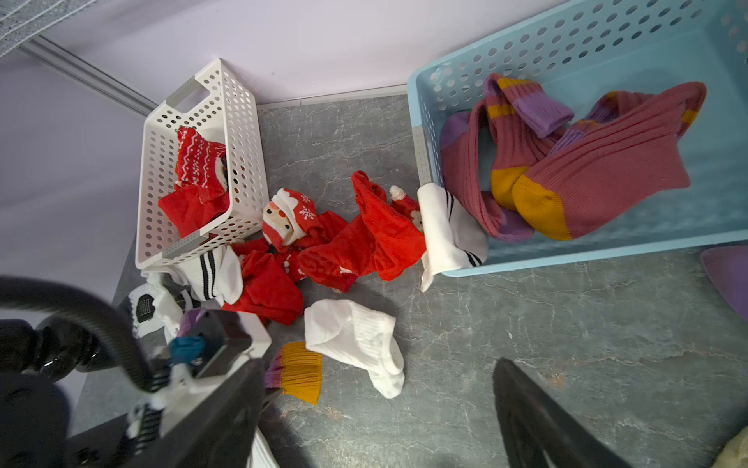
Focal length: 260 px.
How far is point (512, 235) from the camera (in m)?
0.248
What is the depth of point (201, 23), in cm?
37.0
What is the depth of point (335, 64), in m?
0.377
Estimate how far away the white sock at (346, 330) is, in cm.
28.8
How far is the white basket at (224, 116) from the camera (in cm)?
41.2
